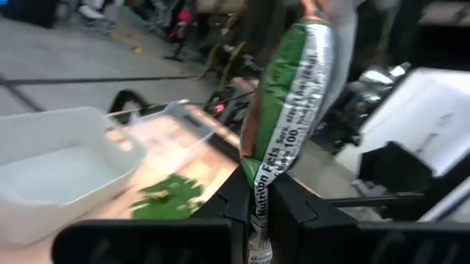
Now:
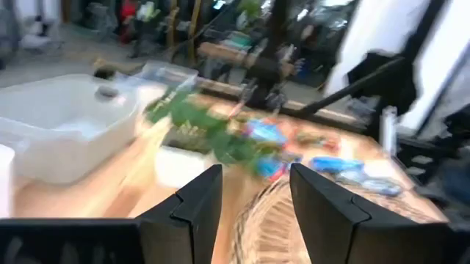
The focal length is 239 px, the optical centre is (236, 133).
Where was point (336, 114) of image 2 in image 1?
hidden
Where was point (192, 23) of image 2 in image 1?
[236, 49]
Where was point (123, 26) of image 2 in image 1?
[173, 27]
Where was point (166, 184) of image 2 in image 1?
out of view
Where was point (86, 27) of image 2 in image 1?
[140, 16]
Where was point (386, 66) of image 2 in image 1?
[405, 192]
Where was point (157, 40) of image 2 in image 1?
[198, 52]
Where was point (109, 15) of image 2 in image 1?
[164, 13]
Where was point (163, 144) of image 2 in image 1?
hidden
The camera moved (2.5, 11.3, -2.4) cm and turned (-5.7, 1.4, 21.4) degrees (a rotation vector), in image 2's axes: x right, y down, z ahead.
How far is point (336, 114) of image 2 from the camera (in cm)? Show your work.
Match in image 1: hidden, so can't triangulate
Depth by eye ~ 78.2 cm
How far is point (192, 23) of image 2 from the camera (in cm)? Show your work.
Match in image 1: (236, 49)
Lens distortion: small
Without the rotation = (236, 49) rotated by (5.7, -1.4, -21.4) degrees = (194, 29)
Parallax in y = 29 - 23 = 6 px, too small to triangulate
Depth by eye ~ 353.0 cm
